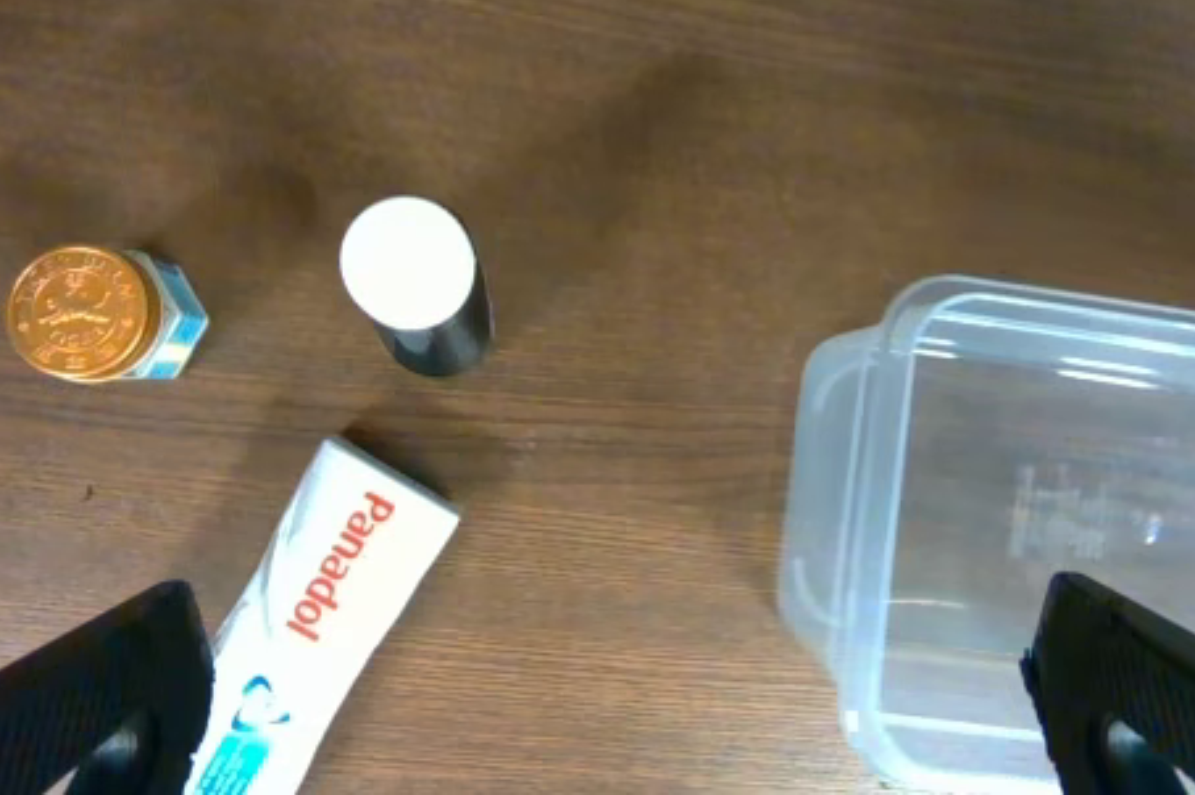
To slide the white cap at [406, 251] toward the centre of the photo, which side of it should I push, right or left?
A) left B) right
Answer:
A
If the robot was trying to centre the white toothpaste box at [367, 527], did its aim overshoot to the left?
A) no B) yes
Answer:
A
